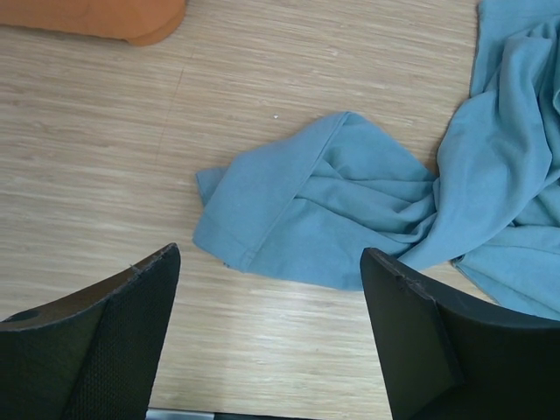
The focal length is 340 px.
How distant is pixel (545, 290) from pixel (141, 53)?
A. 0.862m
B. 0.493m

B. 0.493m

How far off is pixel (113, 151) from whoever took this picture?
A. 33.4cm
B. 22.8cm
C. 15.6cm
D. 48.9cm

A. 33.4cm

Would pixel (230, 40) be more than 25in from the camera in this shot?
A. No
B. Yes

A. No

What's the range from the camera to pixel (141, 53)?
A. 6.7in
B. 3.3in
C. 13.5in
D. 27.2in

C. 13.5in

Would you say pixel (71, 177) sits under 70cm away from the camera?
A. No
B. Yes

B. Yes

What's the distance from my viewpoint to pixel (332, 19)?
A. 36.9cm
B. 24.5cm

A. 36.9cm

